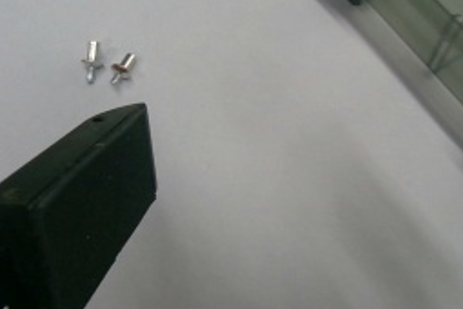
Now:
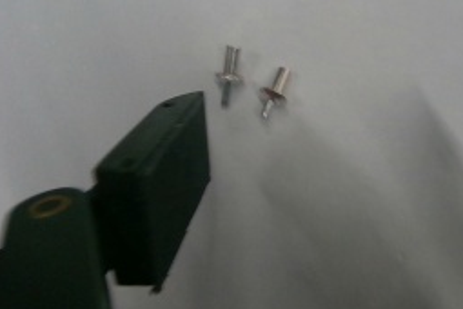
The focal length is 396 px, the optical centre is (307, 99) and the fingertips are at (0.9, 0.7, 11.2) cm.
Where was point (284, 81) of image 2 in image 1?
[130, 62]
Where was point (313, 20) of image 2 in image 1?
[154, 24]
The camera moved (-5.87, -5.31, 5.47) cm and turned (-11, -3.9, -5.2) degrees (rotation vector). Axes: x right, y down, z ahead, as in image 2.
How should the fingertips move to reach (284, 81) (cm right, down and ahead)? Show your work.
Same point in image 1: (130, 62)
Lens distortion: small
Without the rotation = (130, 62) rotated by (11, 3.9, 5.2) degrees = (163, -30)
Disparity in x = 163 - 284 = -121 px
Pixels from centre = 163 - 307 = -144 px
Depth = (focal length * move right - pixels from centre * move ahead) / disparity = (396 * (-5.87) - (-144) * 5.47) / (-121) = (-2324.52 - (-787.68)) / (-121) = -1536.84 / (-121) = 12.7 cm
Right of the camera = (x - centre x) * depth / focal length = (284 - 307) * 12.7 / 396 = -0.7 cm
Down from the camera = (y - centre y) * depth / focal length = (81 - 99) * 12.7 / 396 = -0.6 cm
From the fingertips = (right, down, depth) - fingertips = (-0.7, -0.6, 12.7) - (0.9, 0.7, 11.2) = (-1.6, -1.3, 1.5) cm
Between the fingers? no
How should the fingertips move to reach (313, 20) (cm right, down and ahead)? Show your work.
Same point in image 1: (154, 24)
Lens distortion: small
Without the rotation = (154, 24) rotated by (11, 3.9, 5.2) degrees = (187, -69)
Disparity in x = 187 - 313 = -126 px
Pixels from centre = 187 - 307 = -120 px
Depth = (focal length * move right - pixels from centre * move ahead) / disparity = (396 * (-5.87) - (-120) * 5.47) / (-126) = (-2324.52 - (-656.4)) / (-126) = -1668.12 / (-126) = 13.2 cm
Right of the camera = (x - centre x) * depth / focal length = (313 - 307) * 13.2 / 396 = 0.2 cm
Down from the camera = (y - centre y) * depth / focal length = (20 - 99) * 13.2 / 396 = -2.6 cm
From the fingertips = (right, down, depth) - fingertips = (0.2, -2.6, 13.2) - (0.9, 0.7, 11.2) = (-0.7, -3.3, 2.0) cm
Between the fingers? no
